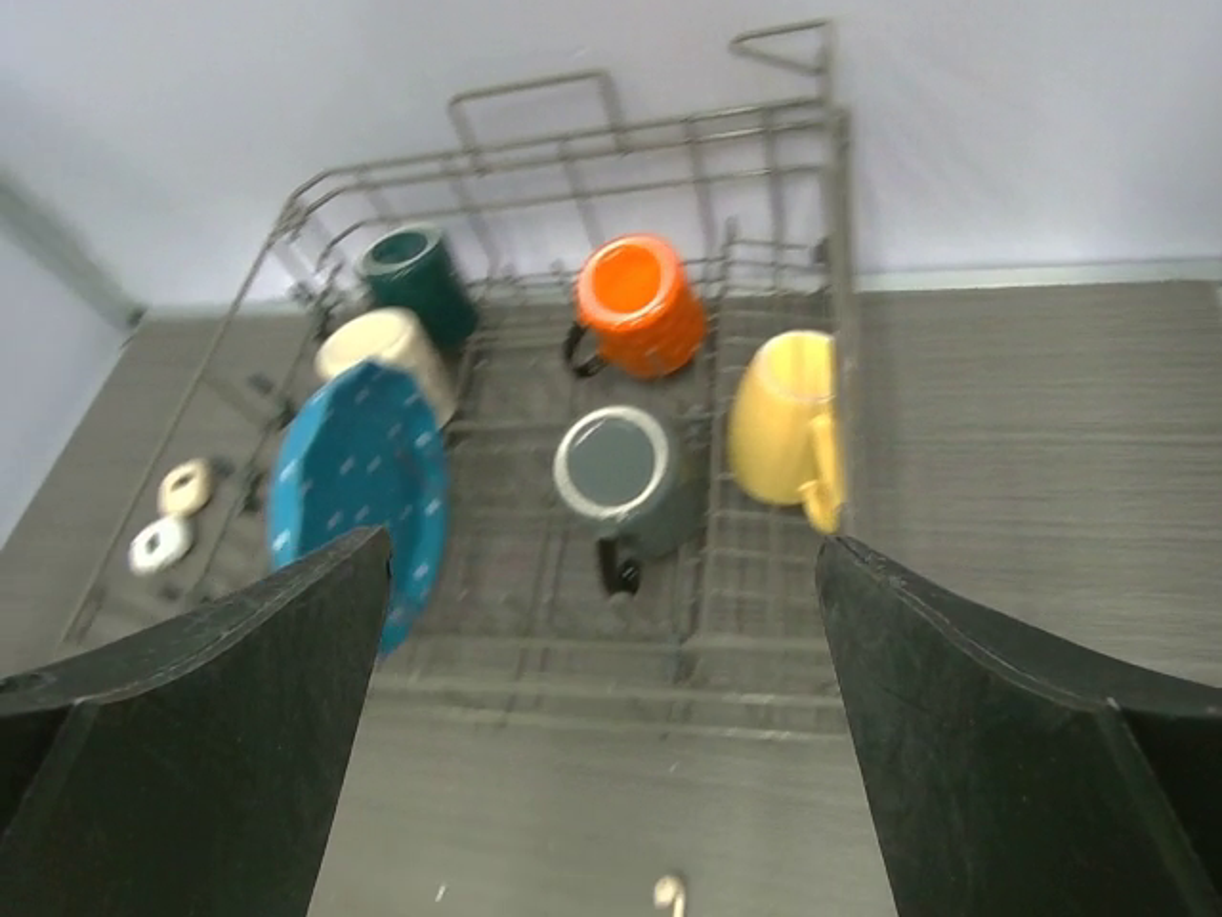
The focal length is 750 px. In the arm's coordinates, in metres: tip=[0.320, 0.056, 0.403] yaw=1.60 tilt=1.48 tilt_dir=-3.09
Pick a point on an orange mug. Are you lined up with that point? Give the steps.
Orange mug: at (638, 304)
Where the gripper would land if it went straight down: (763, 833)
Offset right in the picture: about -0.045 m
Offset up in the picture: about 0.342 m
Picture right, in the arm's axes = (cos(yaw), sin(yaw)) = (cos(1.60), sin(1.60)) = (-0.029, 1.000)
Picture up, in the arm's axes = (-sin(yaw), cos(yaw)) = (-1.000, -0.029)
Move = offset right * picture right + offset up * picture up = -0.045 * (-0.029, 1.000) + 0.342 * (-1.000, -0.029) = (-0.341, -0.055) m
Goal = tip + move = (0.320, 0.056) + (-0.341, -0.055) = (-0.021, 0.001) m
Distance to move = sqrt((-0.341)^2 + (-0.055)^2) = 0.345 m
Lined up (within 0.02 m)? 0.345 >= 0.02, so no
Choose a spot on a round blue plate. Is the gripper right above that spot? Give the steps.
Round blue plate: at (363, 457)
Where the gripper would land if it went straight down: (763, 833)
Offset right in the picture: about -0.216 m
Offset up in the picture: about 0.200 m
Picture right, in the arm's axes = (cos(yaw), sin(yaw)) = (cos(1.60), sin(1.60)) = (-0.029, 1.000)
Picture up, in the arm's axes = (-sin(yaw), cos(yaw)) = (-1.000, -0.029)
Move = offset right * picture right + offset up * picture up = -0.216 * (-0.029, 1.000) + 0.200 * (-1.000, -0.029) = (-0.194, -0.222) m
Goal = tip + move = (0.320, 0.056) + (-0.194, -0.222) = (0.126, -0.166) m
Distance to move = sqrt((-0.194)^2 + (-0.222)^2) = 0.295 m
Lined up (within 0.02 m)? 0.295 >= 0.02, so no
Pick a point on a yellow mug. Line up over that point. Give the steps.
Yellow mug: at (783, 419)
Where the gripper would land if it went straight down: (763, 833)
Offset right in the picture: about 0.046 m
Offset up in the picture: about 0.205 m
Picture right, in the arm's axes = (cos(yaw), sin(yaw)) = (cos(1.60), sin(1.60)) = (-0.029, 1.000)
Picture up, in the arm's axes = (-sin(yaw), cos(yaw)) = (-1.000, -0.029)
Move = offset right * picture right + offset up * picture up = 0.046 * (-0.029, 1.000) + 0.205 * (-1.000, -0.029) = (-0.206, 0.040) m
Goal = tip + move = (0.320, 0.056) + (-0.206, 0.040) = (0.114, 0.096) m
Distance to move = sqrt((-0.206)^2 + 0.040^2) = 0.210 m
Lined up to begin with (within 0.02 m)? 0.210 >= 0.02, so no
